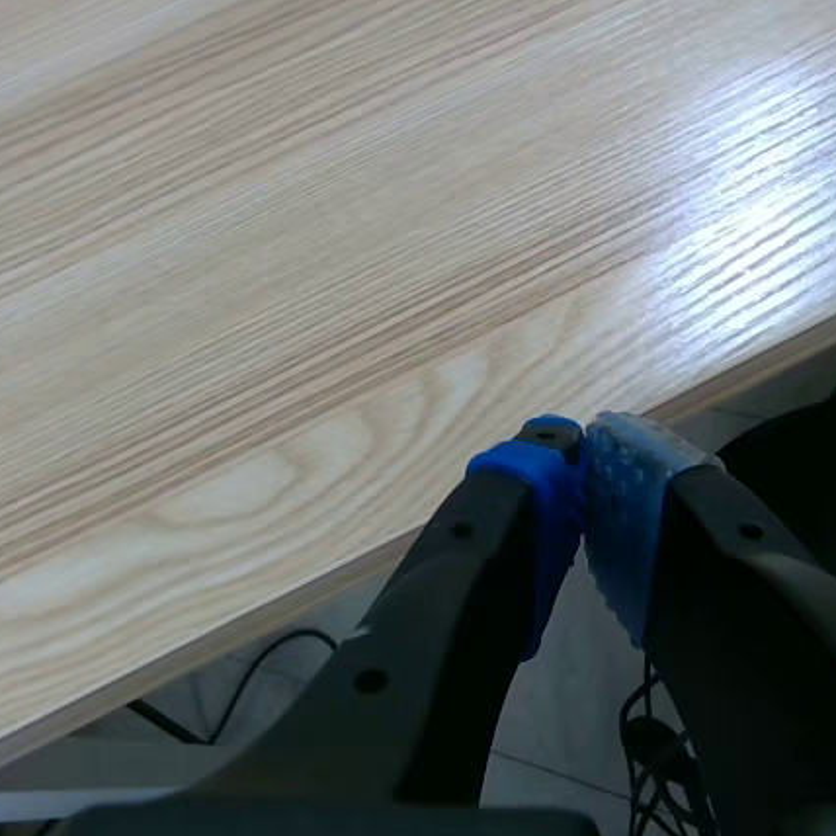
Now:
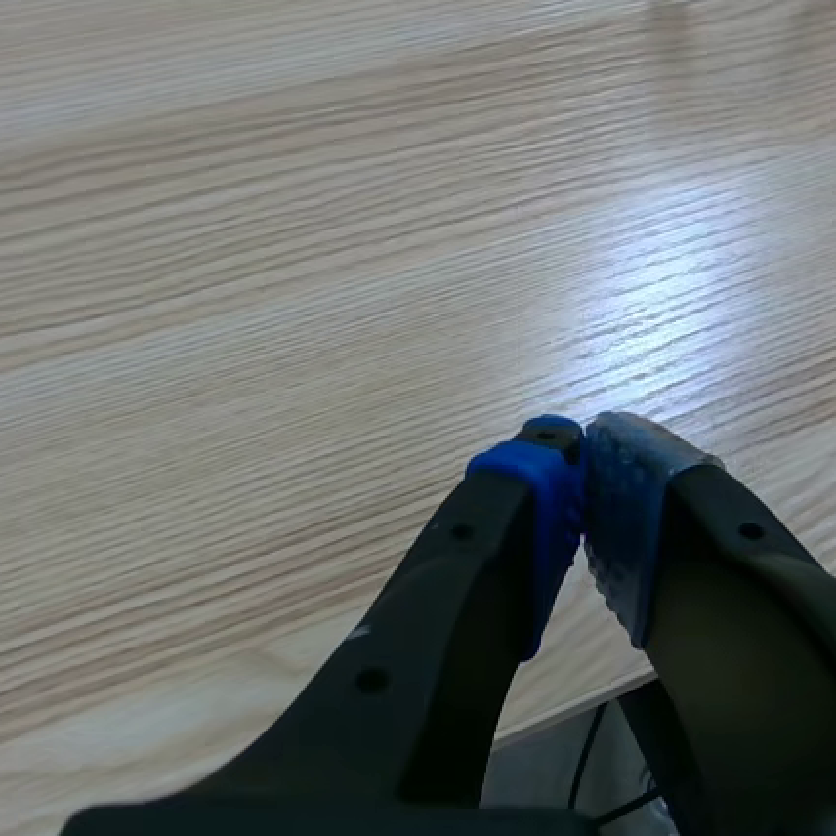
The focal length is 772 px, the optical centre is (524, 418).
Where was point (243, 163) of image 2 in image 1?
[143, 104]
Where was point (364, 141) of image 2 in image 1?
[245, 61]
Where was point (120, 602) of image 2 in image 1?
[47, 486]
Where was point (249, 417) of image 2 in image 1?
[146, 322]
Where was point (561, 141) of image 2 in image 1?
[425, 20]
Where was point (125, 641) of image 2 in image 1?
[51, 516]
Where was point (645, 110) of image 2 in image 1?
out of view
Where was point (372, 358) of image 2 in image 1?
[247, 254]
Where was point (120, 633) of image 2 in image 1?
[47, 510]
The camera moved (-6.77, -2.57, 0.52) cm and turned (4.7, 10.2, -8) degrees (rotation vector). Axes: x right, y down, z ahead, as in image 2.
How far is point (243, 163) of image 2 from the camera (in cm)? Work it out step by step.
In image 1: (143, 104)
Lens distortion: small
Corrected for the turn = (143, 104) rotated by (-4.7, -10.2, 8) degrees = (20, 84)
Disparity in x = 20 - 243 = -223 px
Pixels from centre = 20 - 524 = -504 px
Depth = (focal length · move right - pixels from centre · move ahead) / disparity = (772 · (-6.77) - (-504) · 0.52) / (-223) = (-5226.44 - (-262.08)) / (-223) = -4964.36 / (-223) = 22.3 cm
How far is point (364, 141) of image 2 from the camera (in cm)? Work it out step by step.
In image 1: (245, 61)
Lens distortion: small
Corrected for the turn = (245, 61) rotated by (-4.7, -10.2, 8) degrees = (144, 65)
Disparity in x = 144 - 364 = -220 px
Pixels from centre = 144 - 524 = -380 px
Depth = (focal length · move right - pixels from centre · move ahead) / disparity = (772 · (-6.77) - (-380) · 0.52) / (-220) = (-5226.44 - (-197.6)) / (-220) = -5028.84 / (-220) = 22.9 cm
